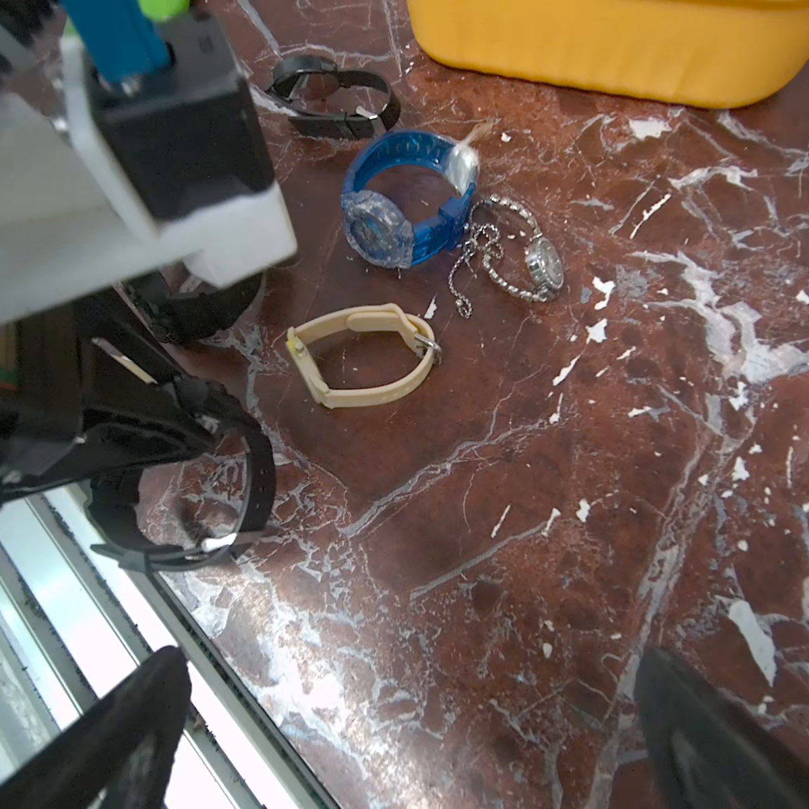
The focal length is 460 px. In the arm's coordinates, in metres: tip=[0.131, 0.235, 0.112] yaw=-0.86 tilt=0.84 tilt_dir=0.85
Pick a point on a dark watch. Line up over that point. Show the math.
Dark watch: at (305, 77)
Spot straight below the gripper: (450, 632)
Offset right in the image ≈ -0.077 m
Offset up in the image ≈ 0.284 m
Image right, in the arm's axes = (cos(yaw), sin(yaw)) = (cos(-0.86), sin(-0.86)) = (0.652, -0.758)
Image up, in the arm's axes = (-sin(yaw), cos(yaw)) = (0.758, 0.652)
Move = offset right × image right + offset up × image up = -0.077 × (0.652, -0.758) + 0.284 × (0.758, 0.652) = (0.165, 0.244) m
New position = tip + move = (0.131, 0.235) + (0.165, 0.244) = (0.296, 0.479) m
Length of the move = √(0.165² + 0.244²) = 0.295 m
Lined up before the move (within 0.02 m)? 0.295 ≥ 0.02, so no
